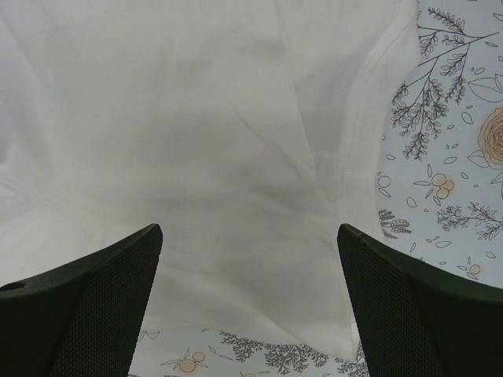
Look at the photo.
Q1. The gripper needs to line up with the white cloth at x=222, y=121; what side-to-side move does that take in centimeters?
A1. Left: 1.7 cm

Q2. What distance is the white cloth from the camera at in centimeters?
A2. 18.9 cm

